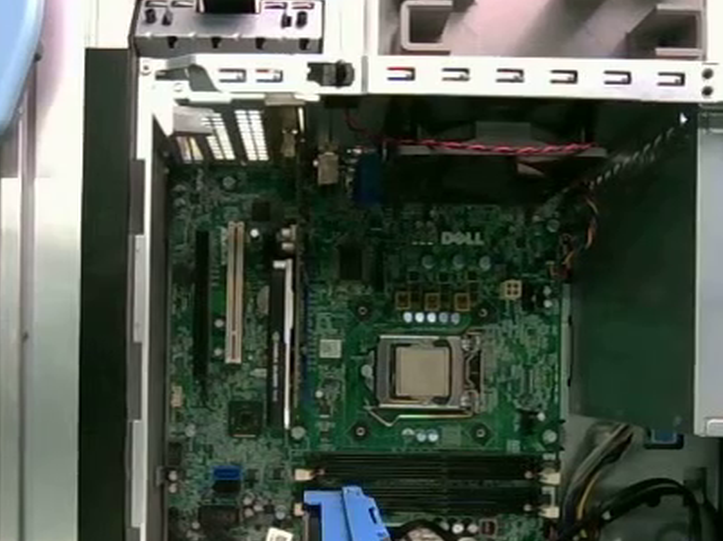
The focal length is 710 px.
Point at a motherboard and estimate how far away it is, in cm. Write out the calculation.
Pixel: (369, 342)
Opposite edges: (170, 356), (560, 363)
Span in pixels = √((560 - 170)² + (363 - 356)²) = 390 px
Physical span ≈ 24.3 cm
Distance = focal length × physical span / span in pixels = 710 × 24.3 / 390 = 44.2 cm
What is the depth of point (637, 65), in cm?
28.6
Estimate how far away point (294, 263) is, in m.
0.379
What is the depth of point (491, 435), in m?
0.443
